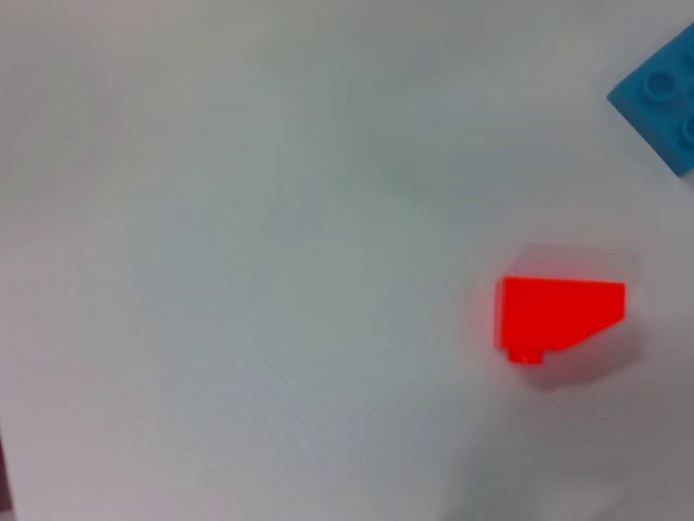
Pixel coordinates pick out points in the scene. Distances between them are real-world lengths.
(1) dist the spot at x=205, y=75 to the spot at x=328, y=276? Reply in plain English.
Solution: Roughly 3 inches in a straight line.
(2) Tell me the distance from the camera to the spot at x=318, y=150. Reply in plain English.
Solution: Around 8 inches.
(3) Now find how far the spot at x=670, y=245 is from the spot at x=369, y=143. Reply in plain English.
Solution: 4 inches
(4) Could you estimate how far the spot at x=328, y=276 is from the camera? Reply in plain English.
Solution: About 8 inches.
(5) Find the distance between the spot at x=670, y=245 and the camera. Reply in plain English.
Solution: Maybe 7 inches.
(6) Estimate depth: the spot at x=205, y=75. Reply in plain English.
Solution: Around 8 inches.
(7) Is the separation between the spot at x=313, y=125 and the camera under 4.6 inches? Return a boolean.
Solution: False
